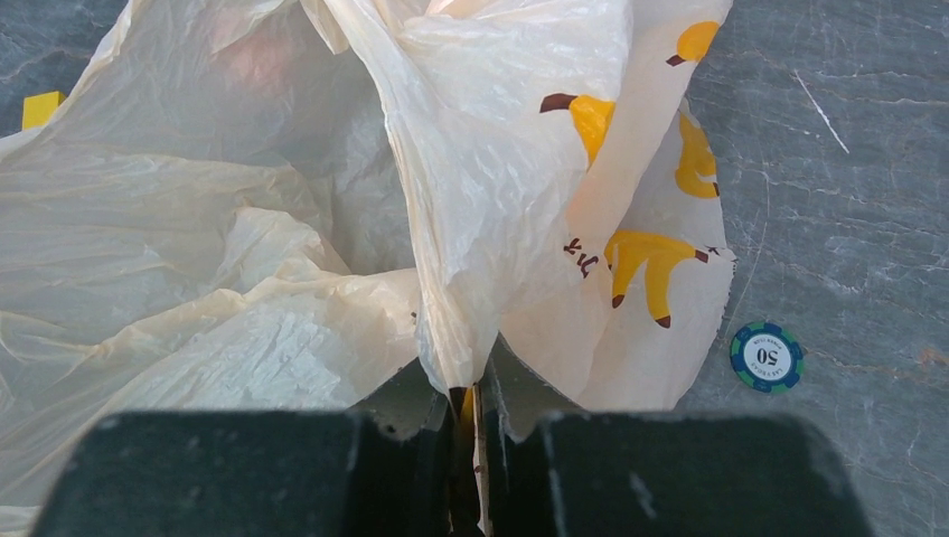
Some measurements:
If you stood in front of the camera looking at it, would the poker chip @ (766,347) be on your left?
Yes
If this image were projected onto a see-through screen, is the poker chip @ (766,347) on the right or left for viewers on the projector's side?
Right
